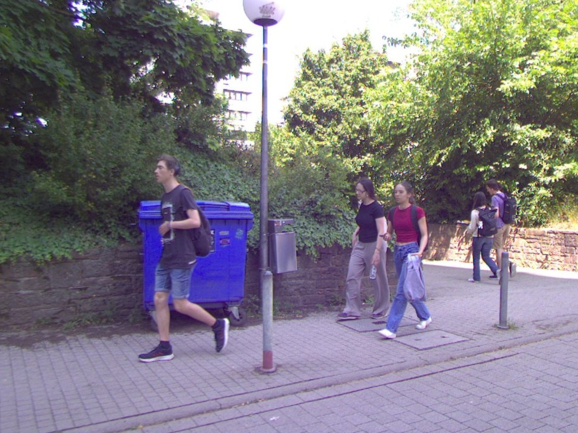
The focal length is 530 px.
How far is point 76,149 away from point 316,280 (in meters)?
3.34

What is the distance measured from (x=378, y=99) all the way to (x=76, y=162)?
30.9 ft

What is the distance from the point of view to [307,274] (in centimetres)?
711

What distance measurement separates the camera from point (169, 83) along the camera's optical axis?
986 cm

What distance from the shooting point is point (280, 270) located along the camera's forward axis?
264 inches

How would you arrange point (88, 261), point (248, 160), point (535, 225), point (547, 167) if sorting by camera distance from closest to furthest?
point (88, 261) → point (248, 160) → point (535, 225) → point (547, 167)

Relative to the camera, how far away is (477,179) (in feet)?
42.1

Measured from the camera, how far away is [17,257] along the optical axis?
5874 millimetres

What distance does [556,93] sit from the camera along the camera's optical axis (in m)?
12.4

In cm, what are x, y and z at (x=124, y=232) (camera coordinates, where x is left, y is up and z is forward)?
(199, -18, 657)

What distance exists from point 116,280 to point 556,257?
9145mm

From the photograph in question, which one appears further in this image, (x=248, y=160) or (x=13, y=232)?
(x=248, y=160)

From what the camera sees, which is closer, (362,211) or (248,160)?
(362,211)

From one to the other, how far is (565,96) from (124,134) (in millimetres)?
10657

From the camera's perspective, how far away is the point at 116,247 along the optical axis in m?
6.25

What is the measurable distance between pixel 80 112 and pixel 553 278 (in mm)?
8152

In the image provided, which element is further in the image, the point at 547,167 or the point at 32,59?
the point at 547,167

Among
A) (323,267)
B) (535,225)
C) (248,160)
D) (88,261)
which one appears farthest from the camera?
(535,225)

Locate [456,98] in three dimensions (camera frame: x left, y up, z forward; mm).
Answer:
(-4147, 2802, 12634)

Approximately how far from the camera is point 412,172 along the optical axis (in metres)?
14.8

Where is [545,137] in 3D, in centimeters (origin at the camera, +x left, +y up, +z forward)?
(-597, 175, 1180)

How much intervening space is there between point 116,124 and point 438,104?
9481 mm

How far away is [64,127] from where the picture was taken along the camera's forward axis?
5.97 meters
